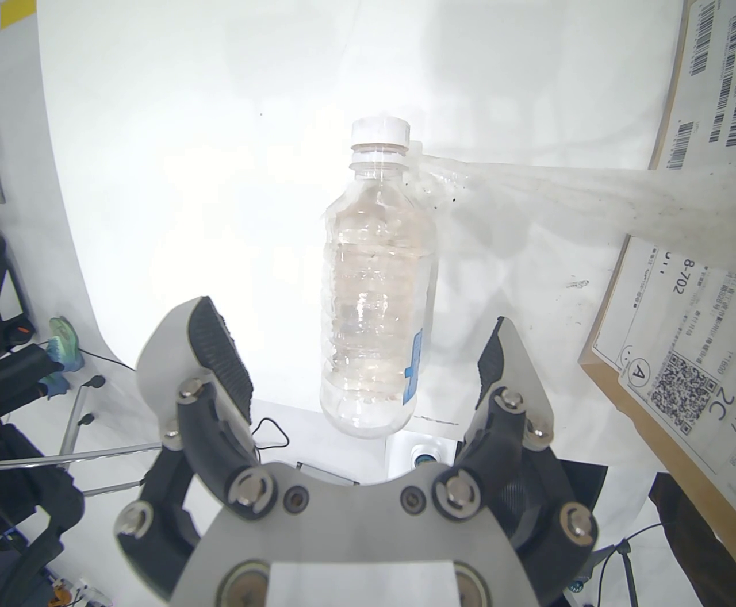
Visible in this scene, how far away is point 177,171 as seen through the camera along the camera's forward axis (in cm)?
20.3

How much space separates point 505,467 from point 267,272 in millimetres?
196

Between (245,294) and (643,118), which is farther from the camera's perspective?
(245,294)

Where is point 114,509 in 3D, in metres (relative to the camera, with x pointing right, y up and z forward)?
(-1.700, -1.423, 1.740)

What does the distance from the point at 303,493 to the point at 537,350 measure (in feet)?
0.633

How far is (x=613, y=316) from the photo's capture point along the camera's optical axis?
164 millimetres

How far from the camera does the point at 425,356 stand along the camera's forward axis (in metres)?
0.213

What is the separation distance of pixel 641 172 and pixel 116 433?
2140 mm

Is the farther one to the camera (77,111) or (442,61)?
(77,111)

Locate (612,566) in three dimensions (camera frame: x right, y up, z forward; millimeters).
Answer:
(1090, -1117, 1004)

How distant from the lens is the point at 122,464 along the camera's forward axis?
60.81 inches

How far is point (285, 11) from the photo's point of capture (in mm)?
151

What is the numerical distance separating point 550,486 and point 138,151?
1.024ft

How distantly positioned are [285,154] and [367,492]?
19.4cm

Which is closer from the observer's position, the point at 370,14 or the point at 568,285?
the point at 370,14

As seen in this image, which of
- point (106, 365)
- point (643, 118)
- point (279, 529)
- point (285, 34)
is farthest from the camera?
point (106, 365)

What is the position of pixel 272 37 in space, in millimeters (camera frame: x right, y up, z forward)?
(-52, 165, 157)

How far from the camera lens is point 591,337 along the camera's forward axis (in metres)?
0.180

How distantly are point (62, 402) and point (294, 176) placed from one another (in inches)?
86.79

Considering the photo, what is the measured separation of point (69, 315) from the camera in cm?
119.3

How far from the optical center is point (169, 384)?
0.084 metres

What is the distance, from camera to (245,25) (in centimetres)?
15.8

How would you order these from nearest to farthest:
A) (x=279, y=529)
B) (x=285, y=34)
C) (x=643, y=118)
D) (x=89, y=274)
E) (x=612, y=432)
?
(x=279, y=529) → (x=643, y=118) → (x=285, y=34) → (x=612, y=432) → (x=89, y=274)
